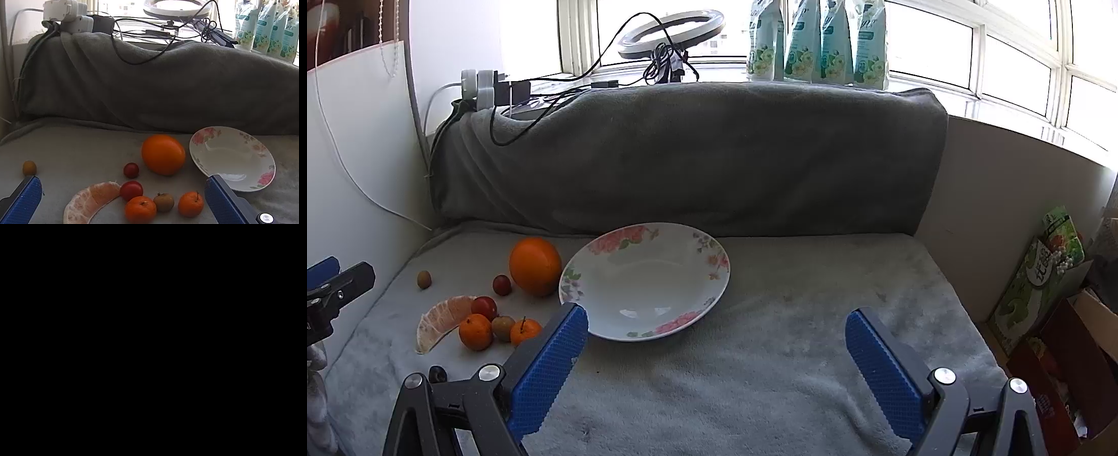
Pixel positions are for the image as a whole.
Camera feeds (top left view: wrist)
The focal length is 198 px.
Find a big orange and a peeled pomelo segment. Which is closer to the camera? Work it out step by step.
Big orange: pixel (162, 153), depth ≈ 29.7 cm
Peeled pomelo segment: pixel (86, 206), depth ≈ 24.7 cm
Compare the depths: 24.7 < 29.7
Closer: peeled pomelo segment
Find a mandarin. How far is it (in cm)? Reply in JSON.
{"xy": [140, 209], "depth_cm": 22.8}
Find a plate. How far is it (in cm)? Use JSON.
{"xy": [223, 153], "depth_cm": 35.3}
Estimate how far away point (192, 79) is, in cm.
34.7
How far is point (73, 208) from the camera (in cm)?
23.2
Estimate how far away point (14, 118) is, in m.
0.415
